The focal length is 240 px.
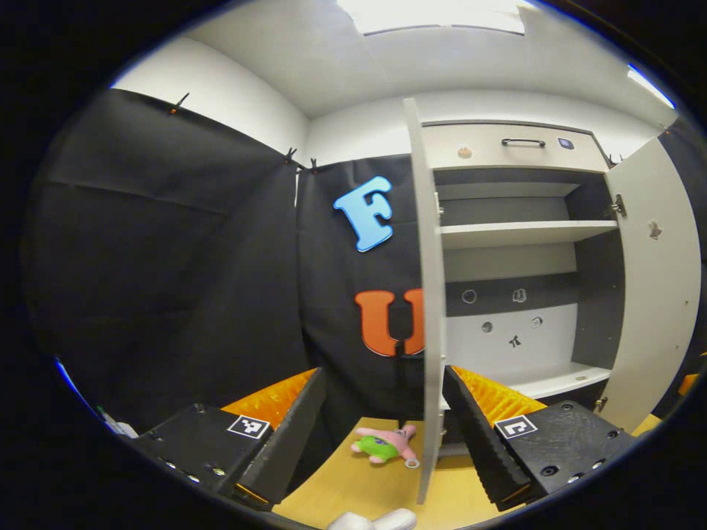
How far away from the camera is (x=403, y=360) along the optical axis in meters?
0.841

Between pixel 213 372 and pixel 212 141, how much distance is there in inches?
34.14

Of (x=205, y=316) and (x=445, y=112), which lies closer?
(x=205, y=316)

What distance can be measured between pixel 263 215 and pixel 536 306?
40.13 inches

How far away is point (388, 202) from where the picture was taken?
3.052 feet

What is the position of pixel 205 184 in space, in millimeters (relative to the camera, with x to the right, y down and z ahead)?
(-507, -298, 631)

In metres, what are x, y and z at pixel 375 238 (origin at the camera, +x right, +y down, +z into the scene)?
(0.086, -0.122, 0.936)

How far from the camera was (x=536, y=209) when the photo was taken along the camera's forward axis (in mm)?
553

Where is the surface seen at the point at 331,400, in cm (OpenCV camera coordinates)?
(-12.9, 70.3, 91.8)

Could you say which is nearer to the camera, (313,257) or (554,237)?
(554,237)

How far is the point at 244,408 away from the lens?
0.086m

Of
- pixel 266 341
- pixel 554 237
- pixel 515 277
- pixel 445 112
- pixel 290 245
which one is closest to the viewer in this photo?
pixel 554 237

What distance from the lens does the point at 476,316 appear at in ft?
2.055

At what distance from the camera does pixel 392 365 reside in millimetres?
863

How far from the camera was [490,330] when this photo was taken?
23.87 inches

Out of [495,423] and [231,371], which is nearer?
[495,423]

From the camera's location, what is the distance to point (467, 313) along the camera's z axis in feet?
2.071

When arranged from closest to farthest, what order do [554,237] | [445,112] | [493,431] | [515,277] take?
1. [493,431]
2. [554,237]
3. [515,277]
4. [445,112]

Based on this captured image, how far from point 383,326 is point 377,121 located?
1.550m

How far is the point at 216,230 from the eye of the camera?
67.2 centimetres

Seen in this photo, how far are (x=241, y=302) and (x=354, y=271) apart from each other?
45.4cm

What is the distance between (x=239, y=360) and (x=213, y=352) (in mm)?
101

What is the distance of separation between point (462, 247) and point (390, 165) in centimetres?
57.5
